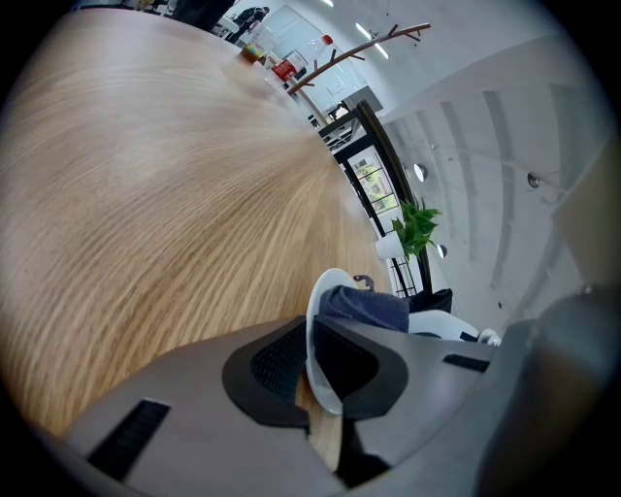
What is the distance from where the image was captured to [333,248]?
20.7 cm

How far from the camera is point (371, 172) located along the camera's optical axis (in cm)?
571.4

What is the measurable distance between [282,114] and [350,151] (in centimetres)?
49.5

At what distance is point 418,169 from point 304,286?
4714 mm

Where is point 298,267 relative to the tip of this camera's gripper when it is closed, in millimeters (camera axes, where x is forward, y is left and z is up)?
(20, 18, 34)

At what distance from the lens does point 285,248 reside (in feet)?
0.410

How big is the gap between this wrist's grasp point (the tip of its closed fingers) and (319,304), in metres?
0.014

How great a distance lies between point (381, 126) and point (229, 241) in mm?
795

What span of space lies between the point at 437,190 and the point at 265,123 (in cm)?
663.7

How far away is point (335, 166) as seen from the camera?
483 millimetres

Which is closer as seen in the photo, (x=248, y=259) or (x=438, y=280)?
(x=248, y=259)

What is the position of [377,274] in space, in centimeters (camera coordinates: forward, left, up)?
(42.9, -21.3, -8.8)

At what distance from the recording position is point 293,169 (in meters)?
0.193

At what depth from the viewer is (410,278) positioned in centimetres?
516.9

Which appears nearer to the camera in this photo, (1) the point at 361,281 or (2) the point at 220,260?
(2) the point at 220,260

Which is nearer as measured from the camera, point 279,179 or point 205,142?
point 205,142

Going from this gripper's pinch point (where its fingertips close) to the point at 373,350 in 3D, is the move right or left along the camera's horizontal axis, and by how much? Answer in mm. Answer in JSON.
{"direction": "right", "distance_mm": 21}

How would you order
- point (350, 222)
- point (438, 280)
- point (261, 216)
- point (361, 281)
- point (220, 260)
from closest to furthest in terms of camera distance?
1. point (220, 260)
2. point (261, 216)
3. point (361, 281)
4. point (350, 222)
5. point (438, 280)

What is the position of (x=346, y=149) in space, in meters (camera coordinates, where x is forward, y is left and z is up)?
(0.637, -0.184, 0.480)

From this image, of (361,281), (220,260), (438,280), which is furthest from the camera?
(438,280)

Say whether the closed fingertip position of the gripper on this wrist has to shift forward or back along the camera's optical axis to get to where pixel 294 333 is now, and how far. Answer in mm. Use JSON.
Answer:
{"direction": "back", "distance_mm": 27}

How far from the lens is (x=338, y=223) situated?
265 millimetres

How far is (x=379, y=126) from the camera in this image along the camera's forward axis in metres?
0.522

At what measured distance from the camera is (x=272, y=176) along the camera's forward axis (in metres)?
0.145

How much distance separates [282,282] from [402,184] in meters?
0.811

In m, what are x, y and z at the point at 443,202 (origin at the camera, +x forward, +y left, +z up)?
(4.186, -4.959, 1.613)

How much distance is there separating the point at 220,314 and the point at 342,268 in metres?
0.171
